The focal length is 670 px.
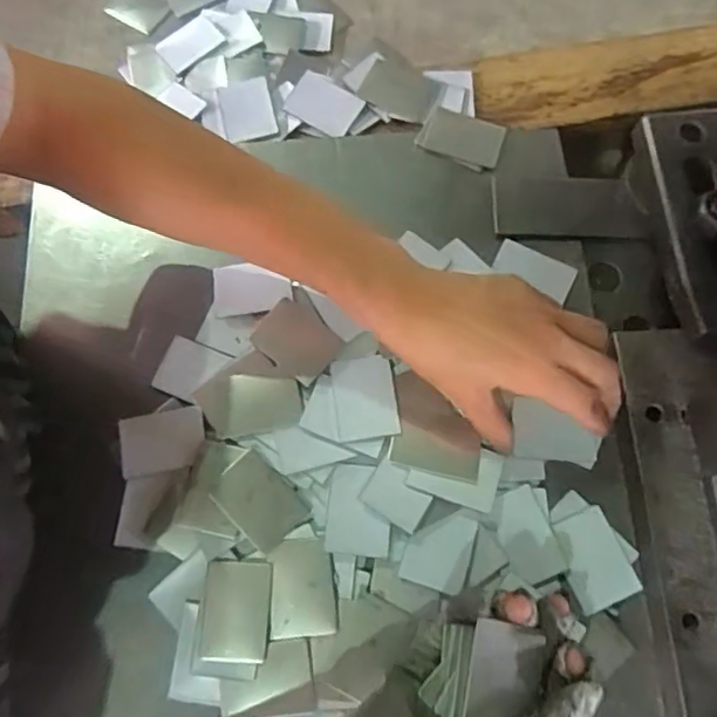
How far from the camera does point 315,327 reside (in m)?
0.390

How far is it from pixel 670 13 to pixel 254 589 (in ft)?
1.712

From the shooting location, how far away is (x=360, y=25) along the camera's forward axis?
1.729ft

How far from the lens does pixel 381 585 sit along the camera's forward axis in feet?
1.167

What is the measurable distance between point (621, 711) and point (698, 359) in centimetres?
18.9

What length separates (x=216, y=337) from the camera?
15.62 inches

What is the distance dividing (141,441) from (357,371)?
12.9cm

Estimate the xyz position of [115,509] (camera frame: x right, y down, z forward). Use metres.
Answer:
(-0.135, 0.083, 0.368)

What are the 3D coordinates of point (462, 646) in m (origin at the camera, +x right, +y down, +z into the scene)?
(0.046, 0.128, 0.304)

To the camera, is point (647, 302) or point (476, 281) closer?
point (476, 281)

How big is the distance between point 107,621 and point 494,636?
0.665 ft

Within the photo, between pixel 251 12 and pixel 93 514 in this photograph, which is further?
pixel 251 12

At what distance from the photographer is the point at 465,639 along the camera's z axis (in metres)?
0.304

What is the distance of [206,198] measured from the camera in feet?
1.017

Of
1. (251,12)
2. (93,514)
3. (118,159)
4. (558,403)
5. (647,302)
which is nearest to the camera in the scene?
(118,159)

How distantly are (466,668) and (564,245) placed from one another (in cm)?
25.2

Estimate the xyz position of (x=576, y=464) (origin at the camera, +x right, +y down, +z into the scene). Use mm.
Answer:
(121, 59, 376)

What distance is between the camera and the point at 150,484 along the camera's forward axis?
0.373 metres

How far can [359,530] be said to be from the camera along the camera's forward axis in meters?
0.357

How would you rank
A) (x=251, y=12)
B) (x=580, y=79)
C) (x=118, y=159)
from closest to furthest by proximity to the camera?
(x=118, y=159)
(x=580, y=79)
(x=251, y=12)

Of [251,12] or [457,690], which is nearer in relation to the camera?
[457,690]

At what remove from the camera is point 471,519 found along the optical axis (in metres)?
0.363

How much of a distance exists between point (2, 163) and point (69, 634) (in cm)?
24.2
